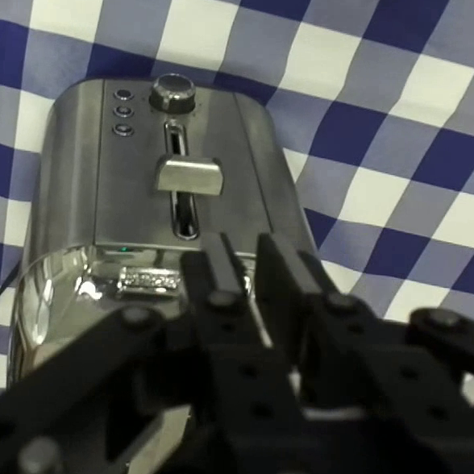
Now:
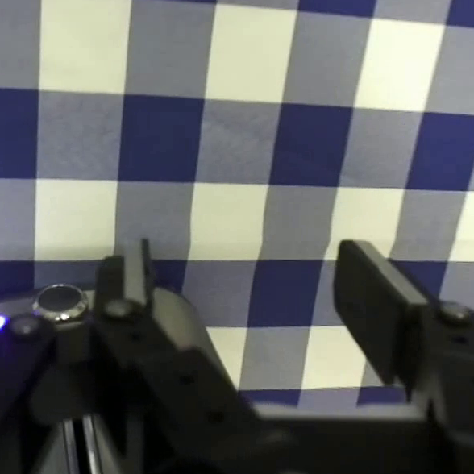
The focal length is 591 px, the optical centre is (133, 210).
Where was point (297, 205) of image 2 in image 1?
[382, 61]
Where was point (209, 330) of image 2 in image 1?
[283, 148]
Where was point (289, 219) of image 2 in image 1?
[371, 72]
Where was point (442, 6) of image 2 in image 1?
out of view
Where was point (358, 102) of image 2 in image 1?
out of view
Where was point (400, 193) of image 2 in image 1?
[472, 71]
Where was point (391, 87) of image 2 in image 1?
out of view
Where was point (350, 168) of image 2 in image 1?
[436, 40]
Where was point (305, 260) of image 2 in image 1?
[372, 110]
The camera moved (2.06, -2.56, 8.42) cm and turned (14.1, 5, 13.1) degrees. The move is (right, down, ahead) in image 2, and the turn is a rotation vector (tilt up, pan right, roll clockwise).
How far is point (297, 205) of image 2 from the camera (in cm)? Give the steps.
In image 1: (382, 61)
Lens distortion: small
With the camera's turn undone = (382, 61) rotated by (-14.1, -5, -13.1) degrees = (294, 168)
Disparity in y = 168 - 205 = -37 px
Pixels from centre = 168 - 210 = -42 px
Depth = (focal length · move down - pixels from centre · move ahead) / disparity = (591 · (-2.56) - (-42) · 8.42) / (-37) = (-1512.96 - (-353.64)) / (-37) = -1159.32 / (-37) = 31.3 cm
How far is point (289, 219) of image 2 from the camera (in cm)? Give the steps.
In image 1: (371, 72)
Lens distortion: small
With the camera's turn undone = (371, 72) rotated by (-14.1, -5, -13.1) degrees = (287, 179)
Disparity in y = 179 - 219 = -40 px
Pixels from centre = 179 - 210 = -31 px
Depth = (focal length · move down - pixels from centre · move ahead) / disparity = (591 · (-2.56) - (-31) · 8.42) / (-40) = (-1512.96 - (-261.02)) / (-40) = -1251.94 / (-40) = 31.3 cm
